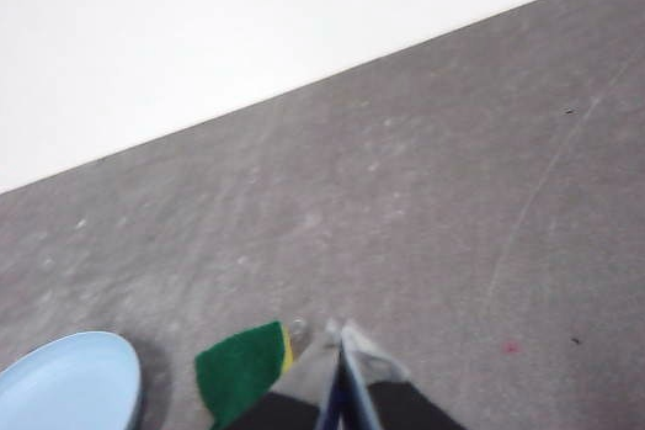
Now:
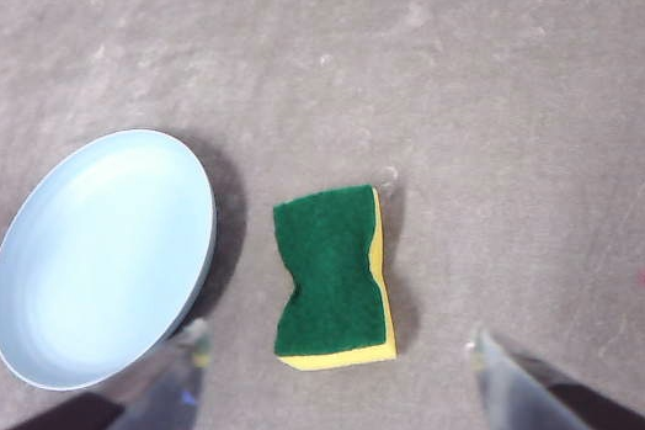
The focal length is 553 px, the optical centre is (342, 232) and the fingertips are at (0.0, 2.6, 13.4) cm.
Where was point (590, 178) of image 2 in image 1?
[452, 291]
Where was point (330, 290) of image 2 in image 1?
[245, 406]
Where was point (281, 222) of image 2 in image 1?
[201, 367]
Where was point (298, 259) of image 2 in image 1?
[217, 392]
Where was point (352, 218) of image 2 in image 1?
[264, 347]
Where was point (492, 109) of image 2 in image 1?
[373, 264]
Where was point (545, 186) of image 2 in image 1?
[421, 304]
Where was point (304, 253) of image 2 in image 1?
[222, 385]
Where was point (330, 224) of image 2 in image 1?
[244, 356]
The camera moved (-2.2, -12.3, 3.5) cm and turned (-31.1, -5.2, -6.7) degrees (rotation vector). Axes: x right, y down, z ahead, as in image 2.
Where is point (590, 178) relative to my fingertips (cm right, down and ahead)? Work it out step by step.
Same point in image 1: (452, 291)
Lens distortion: small
Corrected for the turn = (452, 291) rotated by (31.1, 5.2, 6.7) degrees = (530, -10)
Shift in y = -10 − 178 = -188 px
Pixels from centre = -10 − 232 = -242 px
Depth = (focal length × move down − pixels from centre × move ahead) ÷ shift = (553 × (-12.3) − (-242) × 3.5) ÷ (-188) = (-6801.9 − (-847)) ÷ (-188) = -5954.9 ÷ (-188) = 31.7 cm
Right of the camera = (x − centre x) × depth ÷ focal length = (590 − 342) × 31.7 ÷ 553 = 14.2 cm
Down from the camera = (y − centre y) × depth ÷ focal length = (178 − 232) × 31.7 ÷ 553 = -3.1 cm
Offset = (right, down, depth) − fingertips = (14.2, -3.1, 31.7) − (0.0, 2.6, 13.4) = (14.2, -5.7, 18.3) cm
If I closed now, would that point be between the fingertips? no
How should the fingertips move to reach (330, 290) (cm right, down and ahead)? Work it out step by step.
Same point in image 1: (245, 406)
Lens distortion: small
Corrected for the turn = (245, 406) rotated by (31.1, 5.2, 6.7) degrees = (297, 89)
Shift in y = 89 − 290 = -201 px
Pixels from centre = 89 − 232 = -143 px
Depth = (focal length × move down − pixels from centre × move ahead) ÷ shift = (553 × (-12.3) − (-143) × 3.5) ÷ (-201) = (-6801.9 − (-500.5)) ÷ (-201) = -6301.4 ÷ (-201) = 31.4 cm
Right of the camera = (x − centre x) × depth ÷ focal length = (330 − 342) × 31.4 ÷ 553 = -0.7 cm
Down from the camera = (y − centre y) × depth ÷ focal length = (290 − 232) × 31.4 ÷ 553 = 3.3 cm
Offset = (right, down, depth) − fingertips = (-0.7, 3.3, 31.4) − (0.0, 2.6, 13.4) = (-0.7, 0.7, 18.0) cm
If I closed now, would that point be between the fingertips? no
